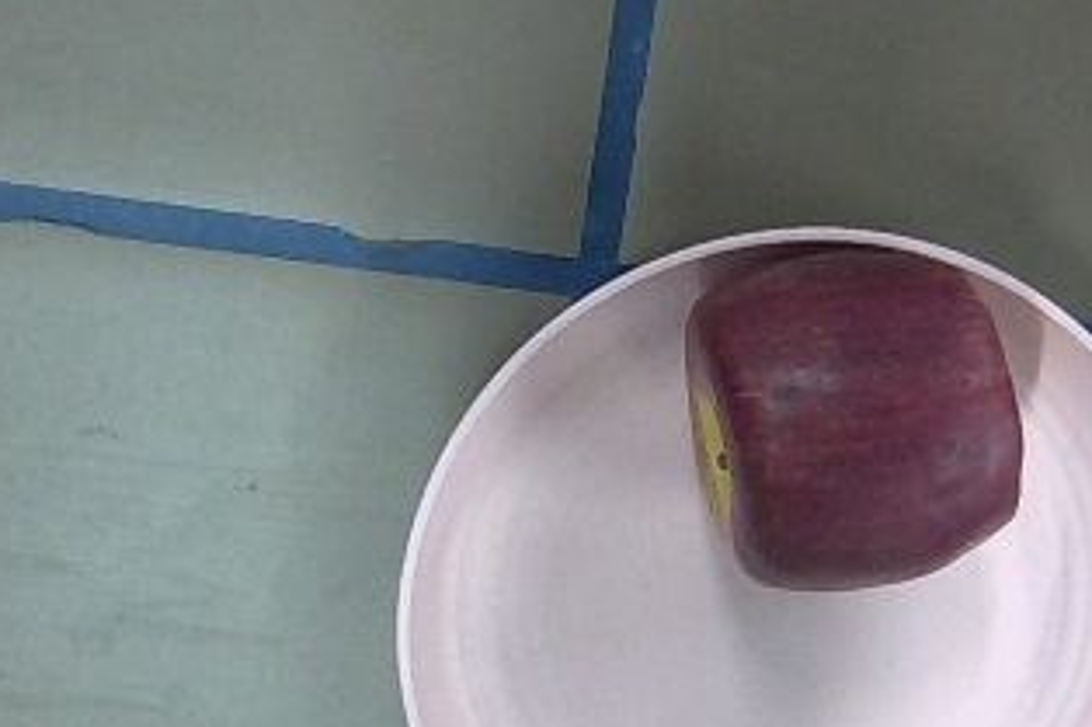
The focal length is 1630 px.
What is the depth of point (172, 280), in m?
0.404
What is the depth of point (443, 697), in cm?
41.1
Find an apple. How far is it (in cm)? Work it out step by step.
Pixel: (860, 443)
Opposite edges: (821, 248), (887, 583)
Apparent size = √((887 − 821)² + (583 − 248)²) = 341 px
Physical size ≈ 7.5 cm
Depth = focal length × physical size / apparent size = 1630 × 7.5 / 341 = 35.9 cm
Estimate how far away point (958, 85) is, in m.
0.399
